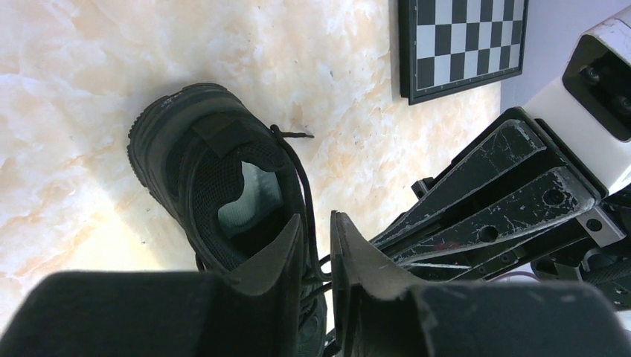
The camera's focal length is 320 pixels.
In this view, are the fingertips located to the right of the shoe at [216, 163]?
Options: Yes | No
Yes
Imagine someone sliding the checkerboard at [465, 33] over to the shoe at [216, 163]. Right or left, in the image?
Options: left | right
left
Look at the checkerboard at [465, 33]. Is the shoe at [216, 163] closer to the camera than that, or farther?
Options: farther | closer
closer
To be placed on the shoe at [216, 163], does the checkerboard at [465, 33] have to go down or up in the frame?
Options: down | up
down
